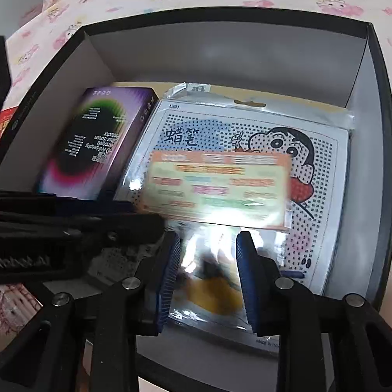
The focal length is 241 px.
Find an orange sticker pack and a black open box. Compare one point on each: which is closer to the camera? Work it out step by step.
Orange sticker pack: pixel (217, 188), depth: about 16.3 cm
Black open box: pixel (383, 151), depth: about 9.8 cm
Compare the depths: 9.8 < 16.3
Answer: black open box
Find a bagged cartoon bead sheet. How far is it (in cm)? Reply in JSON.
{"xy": [289, 143], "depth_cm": 16.3}
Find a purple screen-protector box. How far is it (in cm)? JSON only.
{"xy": [95, 143], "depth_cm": 20.5}
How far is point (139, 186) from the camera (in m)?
0.181
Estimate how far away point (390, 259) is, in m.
0.069
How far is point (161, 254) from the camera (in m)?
0.100
